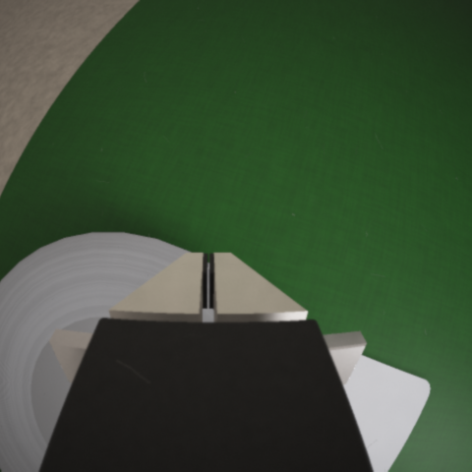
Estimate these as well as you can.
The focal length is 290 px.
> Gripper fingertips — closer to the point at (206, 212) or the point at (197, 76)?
the point at (206, 212)
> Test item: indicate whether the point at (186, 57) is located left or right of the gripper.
left
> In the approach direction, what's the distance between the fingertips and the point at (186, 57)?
roughly 196 millimeters
